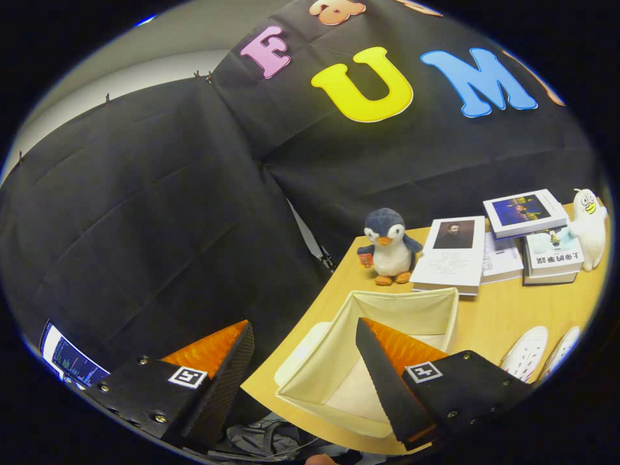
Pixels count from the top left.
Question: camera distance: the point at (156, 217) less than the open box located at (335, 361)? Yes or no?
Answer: no

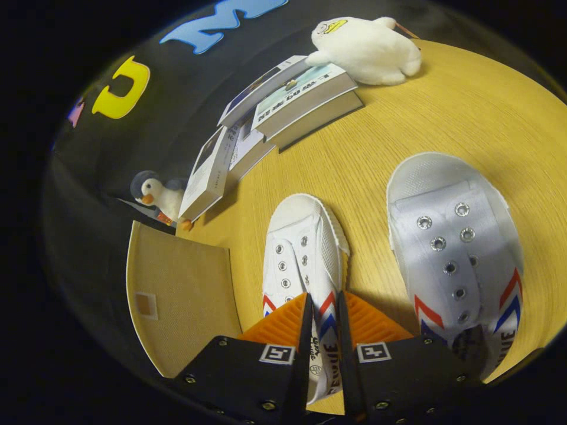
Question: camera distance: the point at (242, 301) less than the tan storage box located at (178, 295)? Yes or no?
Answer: no

